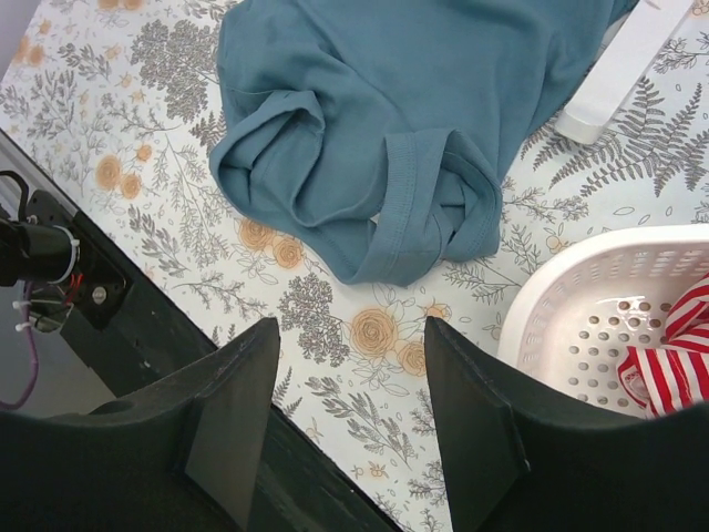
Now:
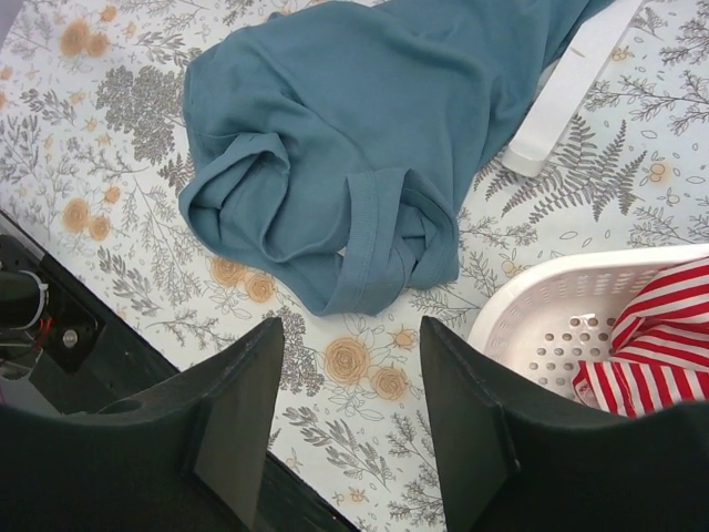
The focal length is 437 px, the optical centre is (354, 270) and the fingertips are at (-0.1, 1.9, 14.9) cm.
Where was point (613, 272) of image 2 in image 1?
[677, 249]
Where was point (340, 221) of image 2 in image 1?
[375, 185]
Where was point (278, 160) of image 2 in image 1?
[313, 119]
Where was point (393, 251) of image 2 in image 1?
[430, 218]
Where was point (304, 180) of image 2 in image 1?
[338, 141]
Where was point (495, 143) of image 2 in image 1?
[548, 107]
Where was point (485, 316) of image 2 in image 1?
[525, 294]
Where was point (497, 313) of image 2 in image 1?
[538, 292]
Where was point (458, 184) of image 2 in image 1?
[503, 151]
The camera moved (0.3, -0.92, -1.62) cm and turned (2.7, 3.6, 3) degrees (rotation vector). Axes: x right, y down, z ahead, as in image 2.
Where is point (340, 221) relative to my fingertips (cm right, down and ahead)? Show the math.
In image 1: (375, 185)
Lens distortion: small
Without the rotation = (375, 185) rotated by (-2.7, -3.6, -3) degrees = (344, 206)
Parallax in y = 206 - 221 = -15 px
Pixels from centre = 206 - 270 = -64 px
Depth = (focal length * move down - pixels from centre * move ahead) / parallax = (437 * (-0.92) - (-64) * (-1.62)) / (-15) = (-402.04 - 103.68) / (-15) = -505.72 / (-15) = 33.7 cm
Right of the camera = (x - centre x) * depth / focal length = (340 - 354) * 33.7 / 437 = -1.1 cm
Down from the camera = (y - centre y) * depth / focal length = (221 - 270) * 33.7 / 437 = -3.8 cm
From the fingertips = (right, down, depth) - fingertips = (-1.1, -3.8, 33.7) - (-0.1, 1.9, 14.9) = (-1.0, -5.7, 18.8) cm
Between the fingers? no
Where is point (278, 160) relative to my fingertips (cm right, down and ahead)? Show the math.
In image 1: (313, 119)
Lens distortion: small
Without the rotation = (313, 119) rotated by (-2.7, -3.6, -3) degrees = (279, 144)
Parallax in y = 144 - 160 = -16 px
Pixels from centre = 144 - 270 = -126 px
Depth = (focal length * move down - pixels from centre * move ahead) / parallax = (437 * (-0.92) - (-126) * (-1.62)) / (-16) = (-402.04 - 204.12) / (-16) = -606.16 / (-16) = 37.9 cm
Right of the camera = (x - centre x) * depth / focal length = (278 - 354) * 37.9 / 437 = -6.6 cm
Down from the camera = (y - centre y) * depth / focal length = (160 - 270) * 37.9 / 437 = -9.5 cm
From the fingertips = (right, down, depth) - fingertips = (-6.6, -9.5, 37.9) - (-0.1, 1.9, 14.9) = (-6.5, -11.4, 23.0) cm
Between the fingers? no
